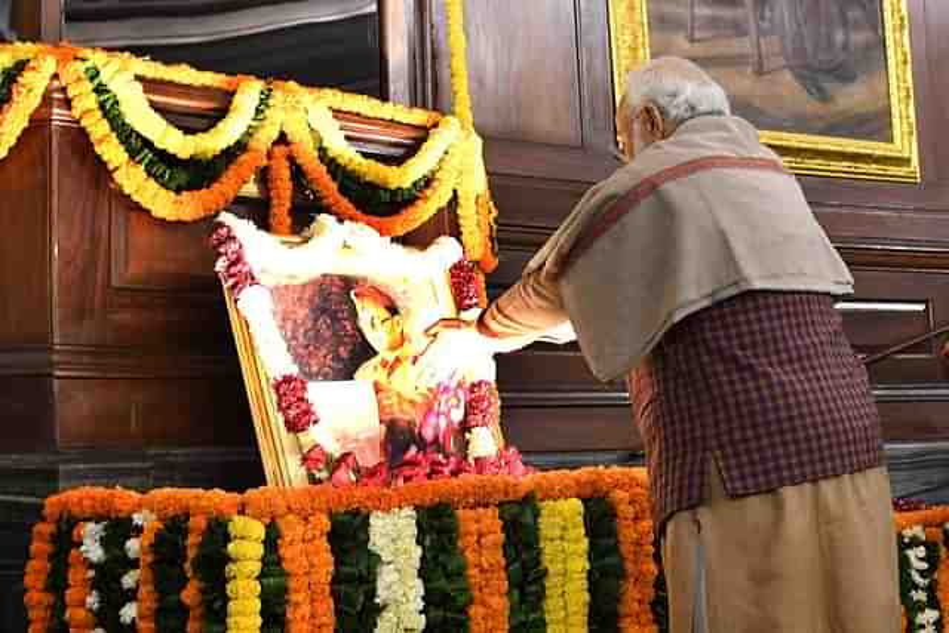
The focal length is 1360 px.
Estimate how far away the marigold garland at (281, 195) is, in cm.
338.1
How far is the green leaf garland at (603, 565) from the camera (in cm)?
277.5
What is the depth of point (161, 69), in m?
3.29
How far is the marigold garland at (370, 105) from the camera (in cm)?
363.5
